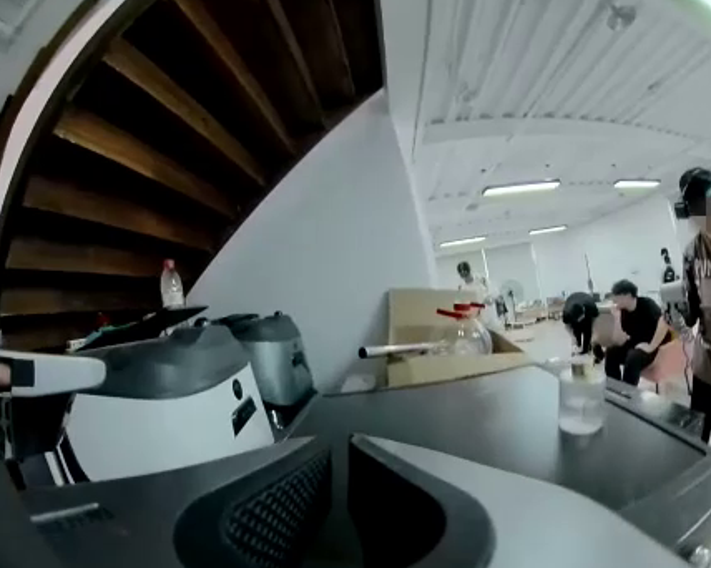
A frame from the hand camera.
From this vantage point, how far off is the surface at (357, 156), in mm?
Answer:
From the lens, the surface at (357, 156) is about 1576 millimeters away.
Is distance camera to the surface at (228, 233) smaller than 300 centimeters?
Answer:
yes
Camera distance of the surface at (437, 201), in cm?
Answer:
In camera coordinates, the surface at (437, 201) has a depth of 387.5 centimeters.
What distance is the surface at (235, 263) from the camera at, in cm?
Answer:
The surface at (235, 263) appears at a camera distance of 159.1 centimeters.
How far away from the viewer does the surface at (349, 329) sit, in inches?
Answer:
In camera coordinates, the surface at (349, 329) has a depth of 60.9 inches.
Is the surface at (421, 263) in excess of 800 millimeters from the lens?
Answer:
yes
